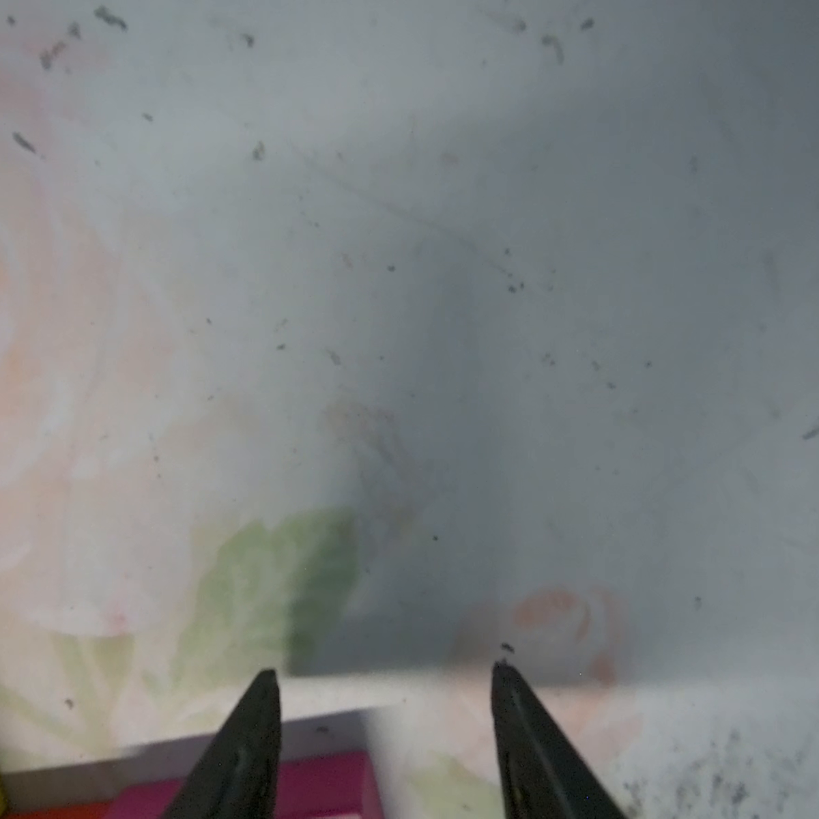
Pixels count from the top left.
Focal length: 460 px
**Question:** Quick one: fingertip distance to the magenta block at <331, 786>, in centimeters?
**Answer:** Estimated at 2.4 centimeters.

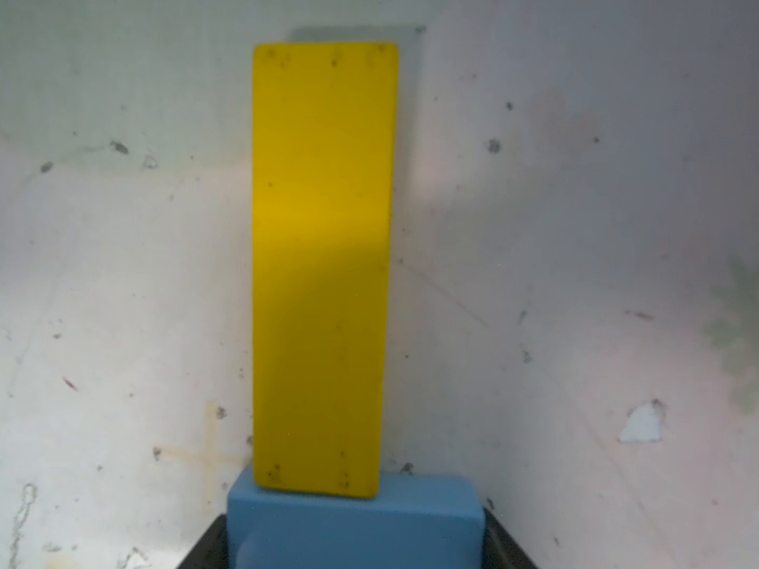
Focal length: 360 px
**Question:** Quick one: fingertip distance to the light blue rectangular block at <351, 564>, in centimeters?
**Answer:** Estimated at 1.5 centimeters.

